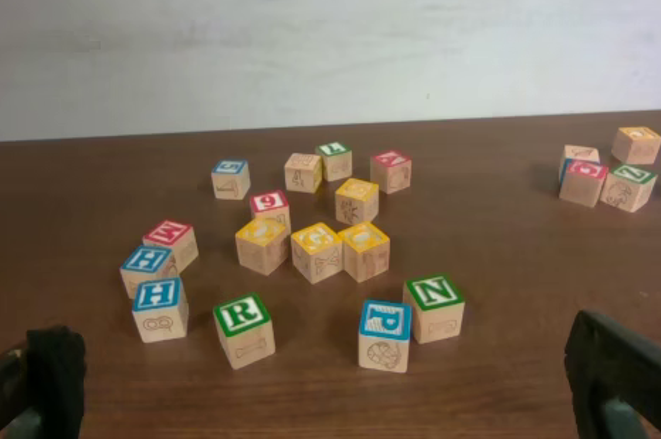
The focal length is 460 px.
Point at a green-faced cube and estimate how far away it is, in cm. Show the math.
Location: (434, 299)
Opposite edges: (428, 276), (442, 338)
Apparent size = √((442 - 428)² + (338 - 276)²) = 64 px
Real size ≈ 4.1 cm
Depth = focal length × real size / apparent size = 460 × 4.1 / 64 = 29.5 cm
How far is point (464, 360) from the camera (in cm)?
29.0
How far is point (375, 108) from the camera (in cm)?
61.2
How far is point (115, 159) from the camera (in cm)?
57.0
